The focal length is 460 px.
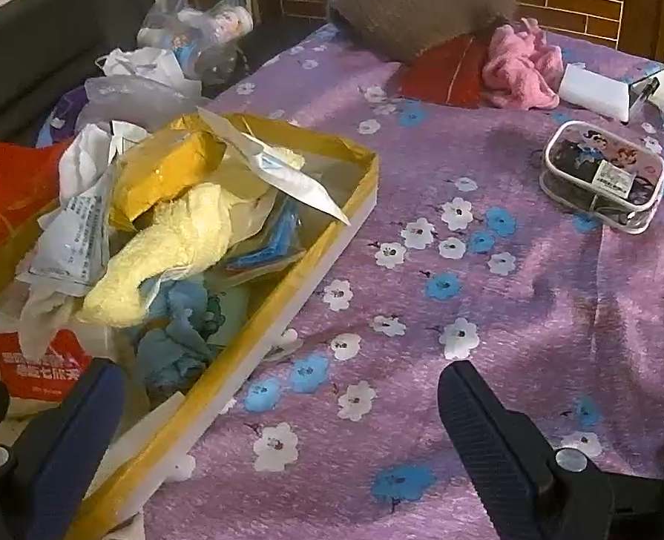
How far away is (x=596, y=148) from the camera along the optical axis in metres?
0.304

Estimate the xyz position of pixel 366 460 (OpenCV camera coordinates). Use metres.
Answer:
(0.018, 0.091, 0.205)

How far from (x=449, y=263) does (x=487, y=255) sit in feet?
0.086

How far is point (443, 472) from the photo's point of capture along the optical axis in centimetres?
19.6

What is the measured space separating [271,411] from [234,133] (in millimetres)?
142

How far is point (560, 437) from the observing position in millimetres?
199

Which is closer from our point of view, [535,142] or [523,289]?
[523,289]

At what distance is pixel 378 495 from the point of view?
0.630ft

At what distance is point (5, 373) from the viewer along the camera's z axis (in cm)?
20.7

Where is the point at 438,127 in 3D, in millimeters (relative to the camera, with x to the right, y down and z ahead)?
(96, -123, 383)

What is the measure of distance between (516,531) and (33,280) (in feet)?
0.702

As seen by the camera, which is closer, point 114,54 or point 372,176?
point 372,176

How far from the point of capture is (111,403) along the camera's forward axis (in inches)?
3.85

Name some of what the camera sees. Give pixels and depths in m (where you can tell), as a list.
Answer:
- clear printed pouch (602, 176)
- brown cushion (421, 8): 0.456 m
- pink cloth (520, 70): 0.398 m
- yellow cloth (167, 248): 0.206 m
- yellow-rimmed box (339, 238): 0.273 m

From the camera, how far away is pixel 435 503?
0.607 ft

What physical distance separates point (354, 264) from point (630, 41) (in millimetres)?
1087

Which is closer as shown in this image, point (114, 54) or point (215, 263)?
point (215, 263)

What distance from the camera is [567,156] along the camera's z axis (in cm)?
30.7
